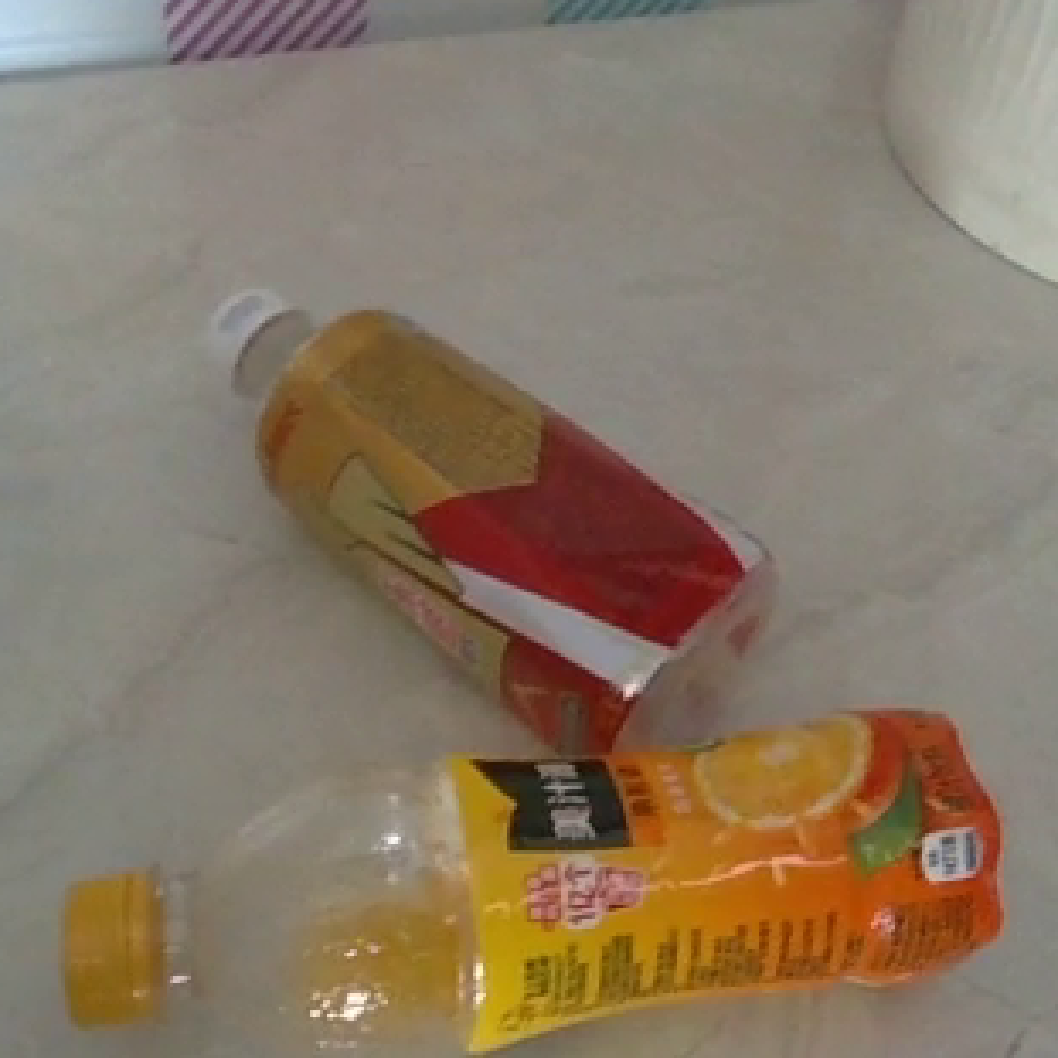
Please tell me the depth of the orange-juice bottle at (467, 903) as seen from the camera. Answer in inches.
10.6 in from the camera.
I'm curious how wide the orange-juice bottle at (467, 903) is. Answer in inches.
Looks like 2.2 in.
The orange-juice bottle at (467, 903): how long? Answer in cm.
I'd guess 19.9 cm.
